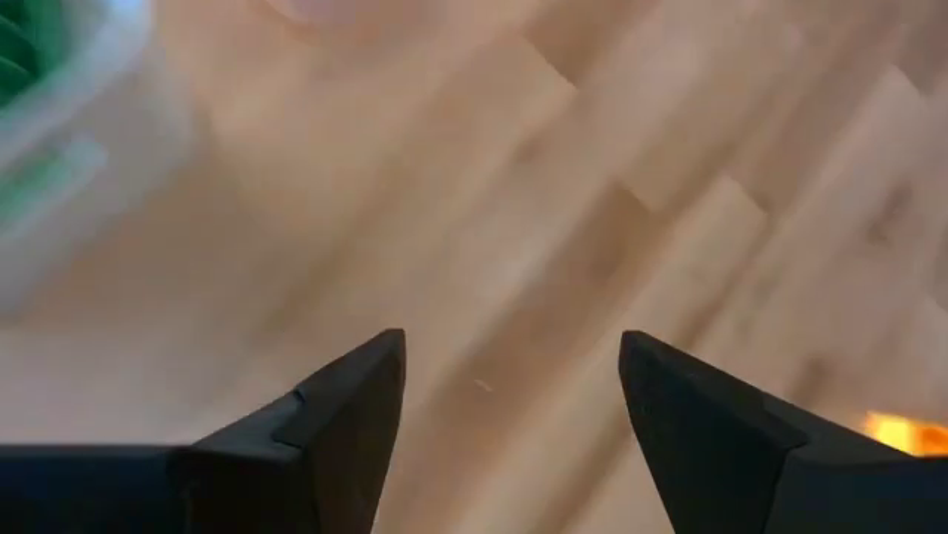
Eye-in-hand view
Prompt: In 3D, how far are the fingertips from the white bin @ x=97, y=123?
Response: 18.3 cm

